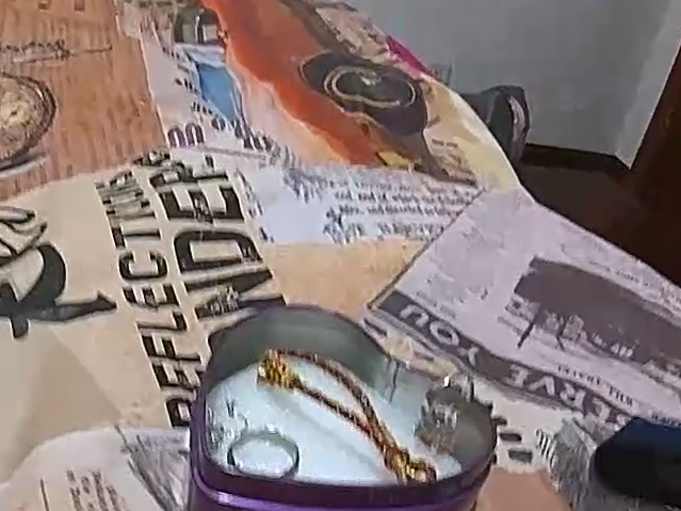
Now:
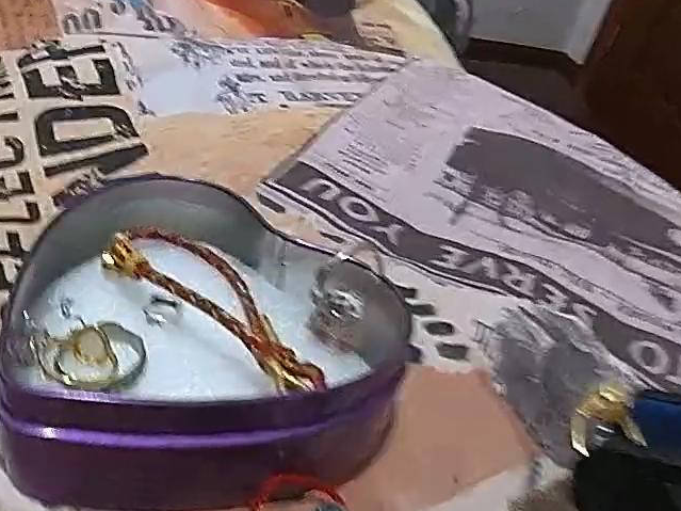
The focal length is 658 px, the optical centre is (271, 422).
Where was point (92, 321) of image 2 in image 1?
[253, 421]
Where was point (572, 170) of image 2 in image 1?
[619, 295]
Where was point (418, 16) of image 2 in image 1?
[481, 133]
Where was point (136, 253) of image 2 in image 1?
[289, 369]
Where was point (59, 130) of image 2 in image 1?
[195, 250]
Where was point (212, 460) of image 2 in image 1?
out of view
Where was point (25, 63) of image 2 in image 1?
[158, 183]
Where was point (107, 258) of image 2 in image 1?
[260, 371]
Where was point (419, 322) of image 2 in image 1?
[498, 432]
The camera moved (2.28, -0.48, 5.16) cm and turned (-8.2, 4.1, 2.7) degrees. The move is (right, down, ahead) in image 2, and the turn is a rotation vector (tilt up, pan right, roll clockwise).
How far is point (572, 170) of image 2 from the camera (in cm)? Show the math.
Match in image 1: (619, 295)
Lens distortion: too large to triangulate
Depth ≈ 28.4 cm
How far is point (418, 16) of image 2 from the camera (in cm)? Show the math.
Match in image 1: (481, 133)
Lens distortion: too large to triangulate
Depth ≈ 61.3 cm
